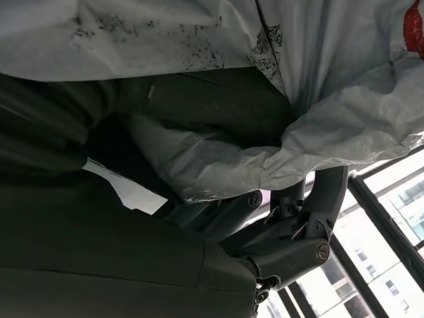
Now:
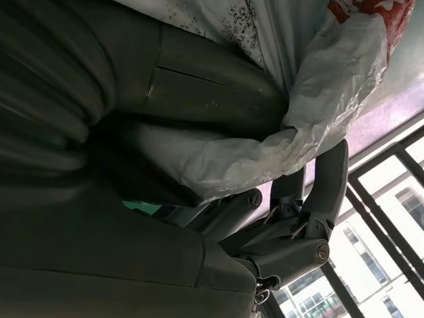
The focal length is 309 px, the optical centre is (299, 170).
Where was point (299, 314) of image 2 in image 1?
out of view
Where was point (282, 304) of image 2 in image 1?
out of view
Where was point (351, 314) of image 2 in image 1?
out of view
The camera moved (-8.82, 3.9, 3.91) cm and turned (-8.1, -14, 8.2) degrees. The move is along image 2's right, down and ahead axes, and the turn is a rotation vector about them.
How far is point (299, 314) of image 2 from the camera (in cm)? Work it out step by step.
In image 1: out of view, so can't triangulate
Depth by eye ≈ 283.9 cm
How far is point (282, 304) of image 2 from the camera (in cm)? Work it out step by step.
In image 1: out of view, so can't triangulate
Depth by eye ≈ 290.5 cm
